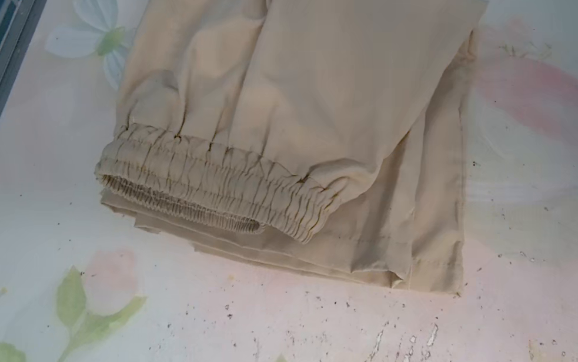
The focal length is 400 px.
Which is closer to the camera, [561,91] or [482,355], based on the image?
[482,355]

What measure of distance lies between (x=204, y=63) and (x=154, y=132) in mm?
63

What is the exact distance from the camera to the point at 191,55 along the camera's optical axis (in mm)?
318

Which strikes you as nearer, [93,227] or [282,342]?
[282,342]

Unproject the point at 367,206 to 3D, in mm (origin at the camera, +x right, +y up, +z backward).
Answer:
(66, -21, -321)

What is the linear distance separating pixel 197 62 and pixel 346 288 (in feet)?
0.643

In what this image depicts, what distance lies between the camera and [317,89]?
1.076 feet

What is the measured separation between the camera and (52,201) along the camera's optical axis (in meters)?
0.323

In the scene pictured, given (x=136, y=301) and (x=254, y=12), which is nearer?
(x=136, y=301)

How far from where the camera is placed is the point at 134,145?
11.75 inches

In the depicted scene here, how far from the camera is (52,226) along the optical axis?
31.6cm

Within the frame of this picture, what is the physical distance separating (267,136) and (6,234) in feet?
0.650

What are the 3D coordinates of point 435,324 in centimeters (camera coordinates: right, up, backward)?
(11.7, -10.7, -29.3)

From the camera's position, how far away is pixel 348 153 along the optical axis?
315mm

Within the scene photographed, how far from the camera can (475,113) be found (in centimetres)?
36.4

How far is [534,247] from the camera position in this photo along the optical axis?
0.319 metres
